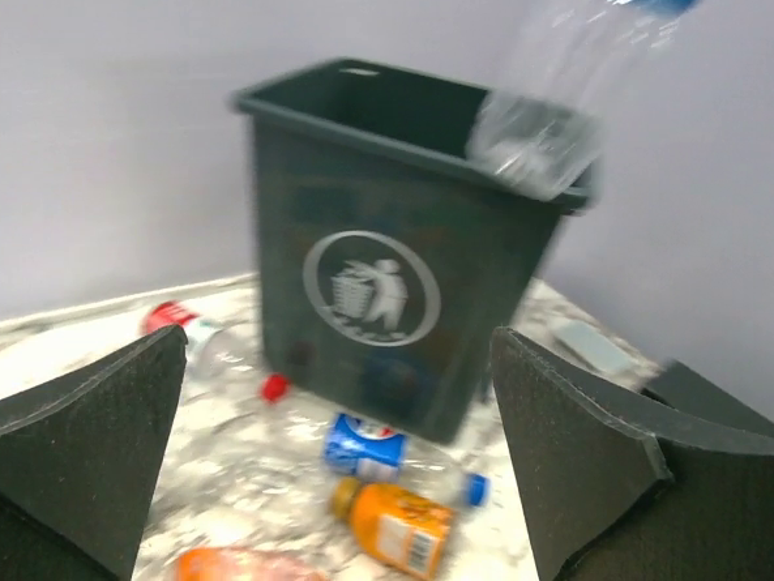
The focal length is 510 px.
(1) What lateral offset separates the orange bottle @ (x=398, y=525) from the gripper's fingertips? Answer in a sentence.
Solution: Centering the tool tip on the orange bottle @ (x=398, y=525) calls for a sideways translation of 40 millimetres to the right.
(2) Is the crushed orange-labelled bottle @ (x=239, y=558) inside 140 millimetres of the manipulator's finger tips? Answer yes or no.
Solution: no
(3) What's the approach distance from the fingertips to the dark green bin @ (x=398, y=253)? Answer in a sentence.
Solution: The forward offset of the dark green bin from the gripper's fingertips along the approach axis is 224 millimetres.
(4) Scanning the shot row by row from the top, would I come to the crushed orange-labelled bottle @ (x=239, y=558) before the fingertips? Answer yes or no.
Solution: No.
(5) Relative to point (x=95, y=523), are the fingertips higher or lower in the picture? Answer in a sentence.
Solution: In the picture, the fingertips appear higher than point (x=95, y=523).
